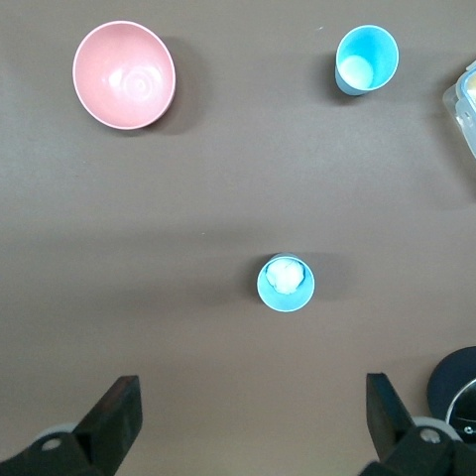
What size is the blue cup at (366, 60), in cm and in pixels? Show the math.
True size ≈ 8.9 cm
Endpoints: (366, 25), (366, 91)
Size in pixels = 91 − 25 = 66 px
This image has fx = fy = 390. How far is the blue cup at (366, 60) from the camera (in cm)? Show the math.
Depth = focal length × true size ÷ size in pixels = 390 × 8.9 ÷ 66 = 52.6 cm
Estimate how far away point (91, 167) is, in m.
0.576
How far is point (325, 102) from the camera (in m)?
0.558
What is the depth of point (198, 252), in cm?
59.5
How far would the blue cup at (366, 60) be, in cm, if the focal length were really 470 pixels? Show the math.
Depth = focal length × true size ÷ size in pixels = 470 × 8.9 ÷ 66 = 63.4 cm
